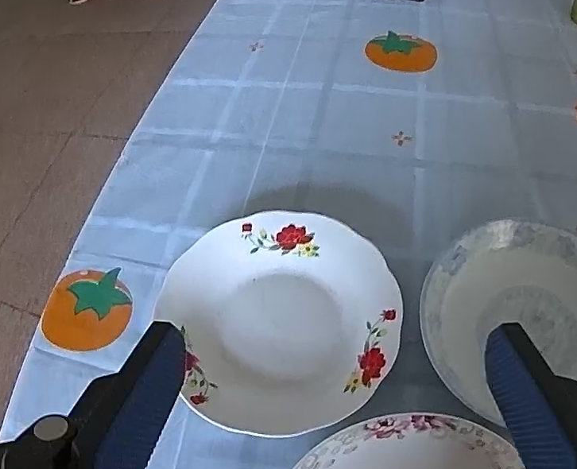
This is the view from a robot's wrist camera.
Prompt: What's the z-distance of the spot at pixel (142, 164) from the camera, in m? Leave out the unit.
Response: 0.481

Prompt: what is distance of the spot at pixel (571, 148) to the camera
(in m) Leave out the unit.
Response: 0.437

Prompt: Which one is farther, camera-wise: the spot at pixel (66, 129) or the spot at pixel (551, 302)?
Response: spot at pixel (66, 129)

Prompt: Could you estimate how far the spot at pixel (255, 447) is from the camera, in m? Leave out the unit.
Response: 0.309

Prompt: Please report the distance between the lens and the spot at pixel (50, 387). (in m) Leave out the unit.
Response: 0.346

